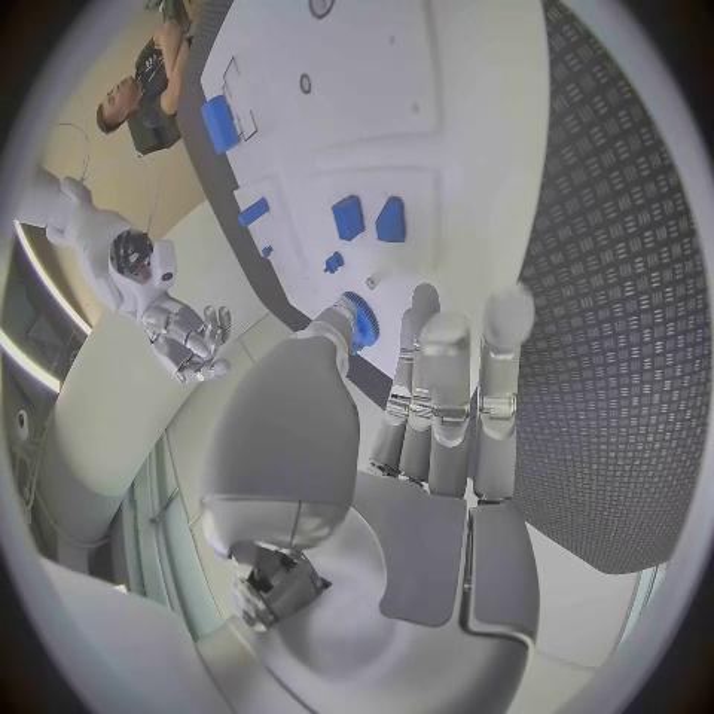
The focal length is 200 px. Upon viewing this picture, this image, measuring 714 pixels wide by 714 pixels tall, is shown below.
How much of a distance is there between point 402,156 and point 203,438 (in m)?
1.64

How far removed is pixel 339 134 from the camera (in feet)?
0.32

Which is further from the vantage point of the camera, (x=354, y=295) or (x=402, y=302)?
(x=354, y=295)

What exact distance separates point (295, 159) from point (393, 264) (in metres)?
0.12

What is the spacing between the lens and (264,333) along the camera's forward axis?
1576 mm

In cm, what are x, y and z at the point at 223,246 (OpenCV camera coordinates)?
(-107.6, -71.5, 127.4)

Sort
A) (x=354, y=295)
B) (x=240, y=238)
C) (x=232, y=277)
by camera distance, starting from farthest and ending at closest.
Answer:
(x=232, y=277) → (x=240, y=238) → (x=354, y=295)

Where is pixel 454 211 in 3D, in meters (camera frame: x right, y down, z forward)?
(0.050, -0.064, 0.091)

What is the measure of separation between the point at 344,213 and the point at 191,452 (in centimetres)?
165.1

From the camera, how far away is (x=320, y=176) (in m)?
0.14

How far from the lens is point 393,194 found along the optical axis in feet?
0.35

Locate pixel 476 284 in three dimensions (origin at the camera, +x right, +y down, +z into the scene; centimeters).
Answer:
(7.0, -3.7, 10.8)

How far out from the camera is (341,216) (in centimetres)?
12.2

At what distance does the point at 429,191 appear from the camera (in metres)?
0.09

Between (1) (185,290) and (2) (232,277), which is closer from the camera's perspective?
(1) (185,290)

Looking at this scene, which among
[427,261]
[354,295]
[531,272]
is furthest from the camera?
[354,295]

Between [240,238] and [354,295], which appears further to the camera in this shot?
[240,238]

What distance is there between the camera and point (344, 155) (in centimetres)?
11.0

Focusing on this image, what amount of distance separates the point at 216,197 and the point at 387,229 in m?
0.54

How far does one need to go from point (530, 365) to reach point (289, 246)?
27.7cm

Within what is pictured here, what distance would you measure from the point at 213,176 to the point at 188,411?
1.58m

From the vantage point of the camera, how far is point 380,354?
0.854ft

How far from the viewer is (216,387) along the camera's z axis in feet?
4.47
